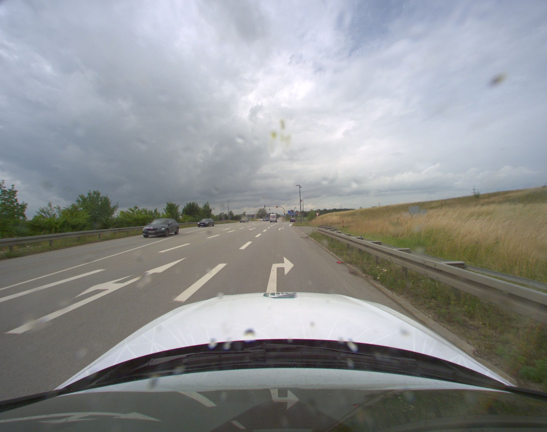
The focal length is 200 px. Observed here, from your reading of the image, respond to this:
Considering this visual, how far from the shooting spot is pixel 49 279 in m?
5.48

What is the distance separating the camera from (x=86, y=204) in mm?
20912

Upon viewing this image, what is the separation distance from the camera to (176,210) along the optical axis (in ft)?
135

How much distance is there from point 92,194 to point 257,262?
83.1 feet

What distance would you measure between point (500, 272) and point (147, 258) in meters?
10.6

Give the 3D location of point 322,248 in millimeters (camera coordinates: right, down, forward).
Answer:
(2139, 1547, 9604)

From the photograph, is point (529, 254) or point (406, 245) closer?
point (529, 254)

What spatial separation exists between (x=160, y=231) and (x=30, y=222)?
29.2ft

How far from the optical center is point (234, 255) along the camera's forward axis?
339 inches

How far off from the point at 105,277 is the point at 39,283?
1.43 metres

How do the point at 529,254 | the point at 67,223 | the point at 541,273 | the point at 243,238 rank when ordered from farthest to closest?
the point at 67,223 > the point at 243,238 > the point at 529,254 > the point at 541,273

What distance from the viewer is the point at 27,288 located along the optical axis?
15.7 ft

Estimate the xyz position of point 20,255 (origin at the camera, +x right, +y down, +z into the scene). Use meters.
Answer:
(-11.08, 1.73, 8.81)

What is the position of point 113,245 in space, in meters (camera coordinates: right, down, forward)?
(-9.86, 1.85, 12.33)

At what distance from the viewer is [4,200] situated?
47.7ft

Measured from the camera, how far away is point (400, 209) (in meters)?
37.0

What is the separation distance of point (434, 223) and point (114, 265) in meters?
13.0

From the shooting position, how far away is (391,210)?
37.5 meters

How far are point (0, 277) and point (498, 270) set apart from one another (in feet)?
40.7

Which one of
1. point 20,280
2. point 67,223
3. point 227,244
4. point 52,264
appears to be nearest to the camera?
point 20,280

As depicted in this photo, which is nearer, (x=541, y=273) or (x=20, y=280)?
(x=541, y=273)

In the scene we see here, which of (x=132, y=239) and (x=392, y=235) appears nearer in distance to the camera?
(x=392, y=235)

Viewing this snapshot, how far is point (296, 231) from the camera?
73.4ft
